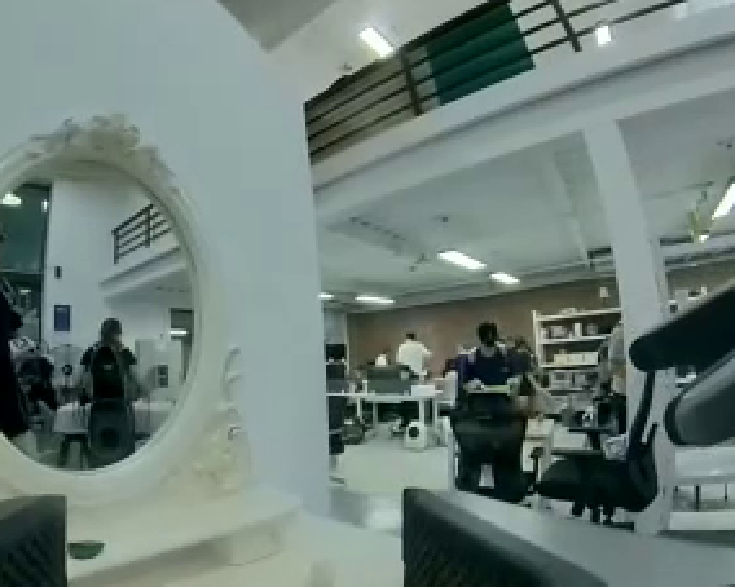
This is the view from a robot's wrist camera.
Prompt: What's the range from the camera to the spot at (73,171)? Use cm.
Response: Approximately 58.6cm.

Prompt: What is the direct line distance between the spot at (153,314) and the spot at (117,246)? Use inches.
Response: Approximately 6.3in.

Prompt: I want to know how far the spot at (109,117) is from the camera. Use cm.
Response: Approximately 64.7cm.

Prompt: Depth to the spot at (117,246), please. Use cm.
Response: Approximately 67.1cm.

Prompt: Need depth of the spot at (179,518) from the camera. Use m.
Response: Approximately 0.600m.

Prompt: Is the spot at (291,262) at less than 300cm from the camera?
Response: Yes.

